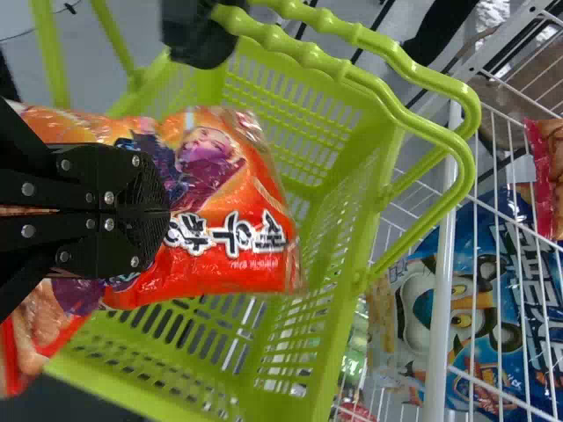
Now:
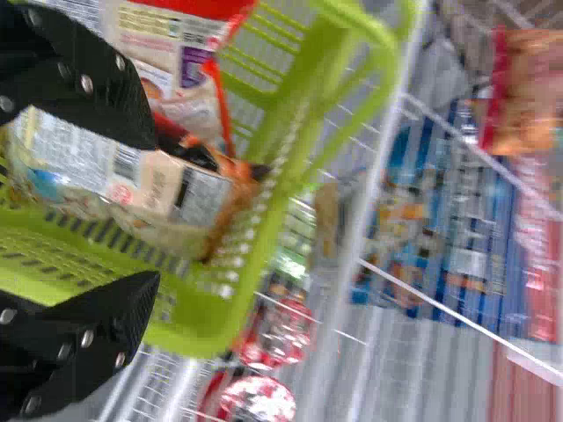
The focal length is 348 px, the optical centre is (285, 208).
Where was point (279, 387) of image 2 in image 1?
out of view
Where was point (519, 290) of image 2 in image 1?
out of view
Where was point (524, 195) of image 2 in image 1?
out of view
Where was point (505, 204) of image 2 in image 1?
out of view
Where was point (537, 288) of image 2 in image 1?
out of view
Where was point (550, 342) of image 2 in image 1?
out of view
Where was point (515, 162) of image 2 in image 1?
out of view
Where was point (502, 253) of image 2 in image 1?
out of view
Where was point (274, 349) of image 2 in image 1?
out of view
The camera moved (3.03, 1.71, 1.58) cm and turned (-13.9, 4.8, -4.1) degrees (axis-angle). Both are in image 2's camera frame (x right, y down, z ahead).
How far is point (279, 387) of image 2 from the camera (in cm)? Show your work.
Same point in image 1: out of view, so can't triangulate
Depth by eye ≈ 53.6 cm
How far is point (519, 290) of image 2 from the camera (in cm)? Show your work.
Same point in image 1: out of view, so can't triangulate
Depth by eye ≈ 34.4 cm
